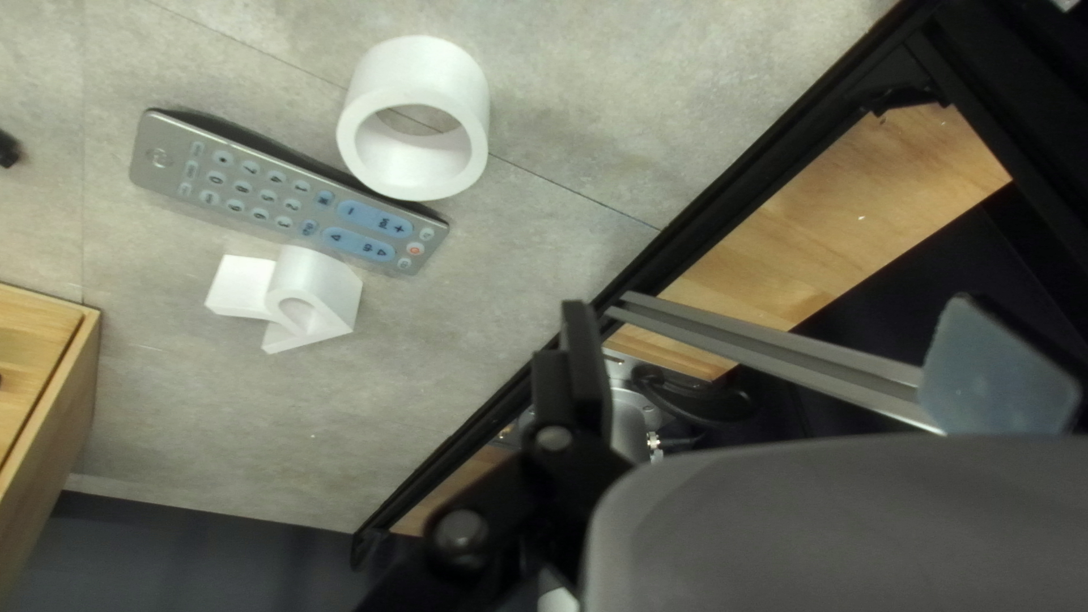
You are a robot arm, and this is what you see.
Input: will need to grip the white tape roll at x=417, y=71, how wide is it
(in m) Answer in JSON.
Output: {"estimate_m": 0.062}
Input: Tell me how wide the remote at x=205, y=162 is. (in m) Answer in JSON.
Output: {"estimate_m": 0.043}
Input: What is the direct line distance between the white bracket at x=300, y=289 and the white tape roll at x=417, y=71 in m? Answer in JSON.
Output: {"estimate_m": 0.152}
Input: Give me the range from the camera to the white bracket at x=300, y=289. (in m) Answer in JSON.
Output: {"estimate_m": 0.345}
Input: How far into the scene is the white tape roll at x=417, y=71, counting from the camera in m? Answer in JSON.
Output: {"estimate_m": 0.253}
